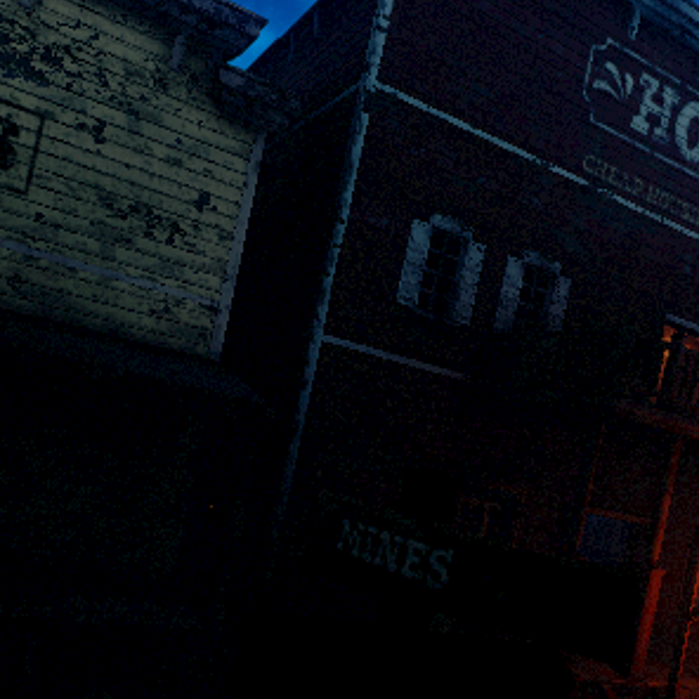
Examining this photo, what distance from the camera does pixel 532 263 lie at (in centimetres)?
1357

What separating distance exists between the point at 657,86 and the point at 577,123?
222 centimetres

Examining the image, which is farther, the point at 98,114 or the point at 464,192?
the point at 464,192

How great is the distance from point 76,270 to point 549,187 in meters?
8.29

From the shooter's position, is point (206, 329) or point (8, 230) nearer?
point (8, 230)

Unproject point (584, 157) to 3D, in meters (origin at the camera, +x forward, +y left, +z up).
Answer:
(14.25, -4.20, 3.40)

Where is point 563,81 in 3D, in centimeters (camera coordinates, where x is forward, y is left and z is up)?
(1401, -372, 464)

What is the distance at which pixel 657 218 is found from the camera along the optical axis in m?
15.1

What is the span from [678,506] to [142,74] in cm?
1276

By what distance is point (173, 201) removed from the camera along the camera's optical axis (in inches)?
413

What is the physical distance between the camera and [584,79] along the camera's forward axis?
46.8 feet

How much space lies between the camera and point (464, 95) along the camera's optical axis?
13.0 m

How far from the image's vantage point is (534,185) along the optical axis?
13.7 meters

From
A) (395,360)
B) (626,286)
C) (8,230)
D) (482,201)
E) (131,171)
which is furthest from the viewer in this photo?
(626,286)

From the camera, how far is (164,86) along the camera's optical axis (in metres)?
10.5

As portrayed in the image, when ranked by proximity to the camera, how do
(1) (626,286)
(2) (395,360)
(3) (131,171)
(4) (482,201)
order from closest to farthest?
1. (3) (131,171)
2. (2) (395,360)
3. (4) (482,201)
4. (1) (626,286)

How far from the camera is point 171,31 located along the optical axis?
10549 mm

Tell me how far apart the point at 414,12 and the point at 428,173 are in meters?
2.45

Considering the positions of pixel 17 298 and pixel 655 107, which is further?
pixel 655 107

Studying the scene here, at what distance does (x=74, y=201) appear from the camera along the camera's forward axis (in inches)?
388

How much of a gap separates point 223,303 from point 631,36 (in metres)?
9.47

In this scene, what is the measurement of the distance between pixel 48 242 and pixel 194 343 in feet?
7.49

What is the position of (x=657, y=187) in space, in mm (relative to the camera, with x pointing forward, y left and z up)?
(15171, -5885, 3032)
